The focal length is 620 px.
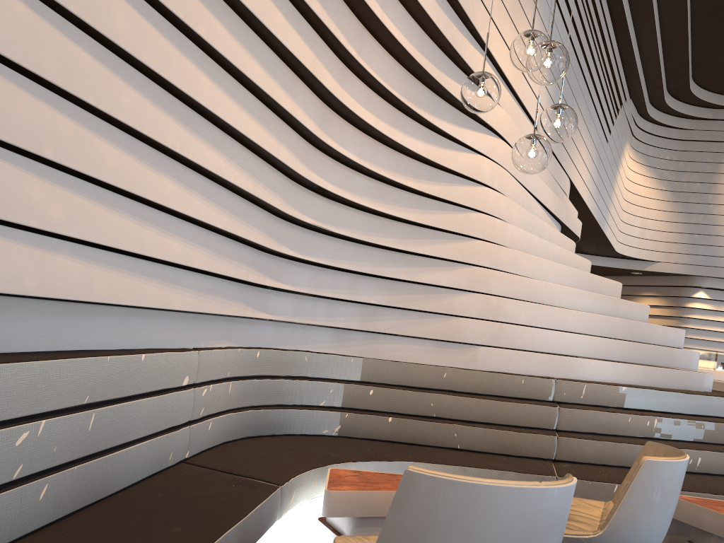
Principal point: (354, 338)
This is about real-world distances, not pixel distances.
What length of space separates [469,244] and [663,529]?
2.29m

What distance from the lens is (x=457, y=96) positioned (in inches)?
146

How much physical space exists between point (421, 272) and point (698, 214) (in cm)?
895

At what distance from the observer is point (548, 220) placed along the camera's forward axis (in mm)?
5658

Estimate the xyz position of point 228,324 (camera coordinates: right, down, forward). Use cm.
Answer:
(-68, -8, 335)

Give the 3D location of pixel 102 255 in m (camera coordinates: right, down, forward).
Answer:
(-0.80, -0.27, 1.99)

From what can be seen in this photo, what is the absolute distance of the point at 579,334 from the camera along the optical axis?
17.2 feet

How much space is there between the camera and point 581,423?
435 centimetres

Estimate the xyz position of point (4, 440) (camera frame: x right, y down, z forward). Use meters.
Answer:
(-0.94, 0.27, 1.68)

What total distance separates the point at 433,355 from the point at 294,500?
168 cm

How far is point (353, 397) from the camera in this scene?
409 cm

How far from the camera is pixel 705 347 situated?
11.6 m

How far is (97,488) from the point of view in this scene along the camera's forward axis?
85.8 inches

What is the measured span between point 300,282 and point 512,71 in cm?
214

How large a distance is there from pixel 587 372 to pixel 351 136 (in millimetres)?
2633

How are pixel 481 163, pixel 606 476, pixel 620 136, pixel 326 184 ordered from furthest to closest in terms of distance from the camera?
pixel 620 136, pixel 481 163, pixel 606 476, pixel 326 184

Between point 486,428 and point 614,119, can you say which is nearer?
point 486,428

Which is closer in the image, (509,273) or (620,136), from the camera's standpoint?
(509,273)

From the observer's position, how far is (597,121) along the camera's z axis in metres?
7.40

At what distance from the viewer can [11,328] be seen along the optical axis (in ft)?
5.97

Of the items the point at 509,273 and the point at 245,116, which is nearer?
the point at 245,116

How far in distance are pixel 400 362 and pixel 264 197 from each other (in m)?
1.75

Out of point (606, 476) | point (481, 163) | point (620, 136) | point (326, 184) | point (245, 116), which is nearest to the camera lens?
point (245, 116)
